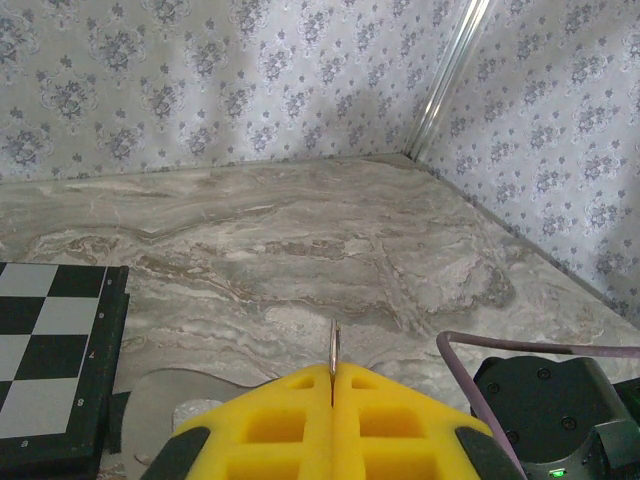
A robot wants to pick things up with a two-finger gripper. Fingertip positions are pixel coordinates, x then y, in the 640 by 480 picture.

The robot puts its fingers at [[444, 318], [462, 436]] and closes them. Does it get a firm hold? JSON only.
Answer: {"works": false, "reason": "blocked"}

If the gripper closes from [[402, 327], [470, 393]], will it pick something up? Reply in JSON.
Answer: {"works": true}

